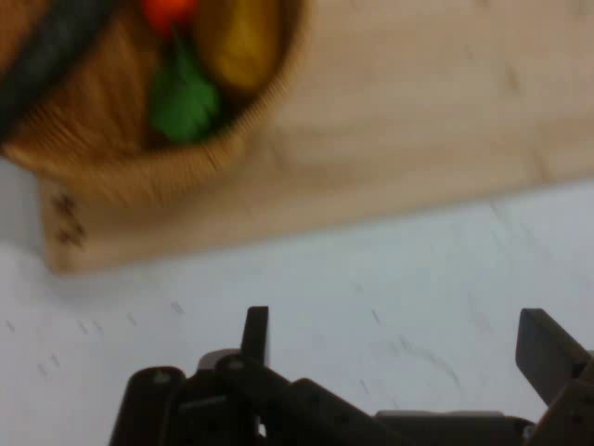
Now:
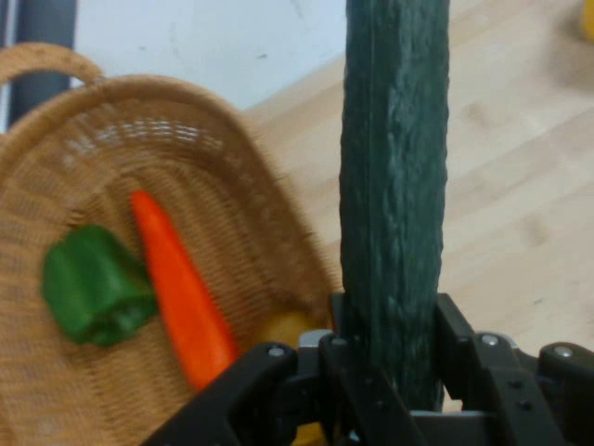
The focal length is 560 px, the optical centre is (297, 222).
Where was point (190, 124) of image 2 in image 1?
out of view
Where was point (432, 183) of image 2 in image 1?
out of view
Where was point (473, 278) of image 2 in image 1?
[425, 34]
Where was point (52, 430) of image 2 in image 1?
out of view
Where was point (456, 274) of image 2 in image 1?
[411, 27]
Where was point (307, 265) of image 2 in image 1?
out of view
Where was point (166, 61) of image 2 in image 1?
out of view
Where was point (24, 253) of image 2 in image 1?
out of view
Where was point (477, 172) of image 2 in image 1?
out of view
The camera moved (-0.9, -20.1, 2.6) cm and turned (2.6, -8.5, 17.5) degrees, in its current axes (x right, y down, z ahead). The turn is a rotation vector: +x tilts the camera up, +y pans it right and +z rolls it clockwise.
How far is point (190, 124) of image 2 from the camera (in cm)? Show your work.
Match in image 1: out of view, so can't triangulate
Estimated depth ≈ 44.7 cm
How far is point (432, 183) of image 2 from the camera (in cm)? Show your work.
Match in image 1: out of view, so can't triangulate
Estimated depth ≈ 15.2 cm
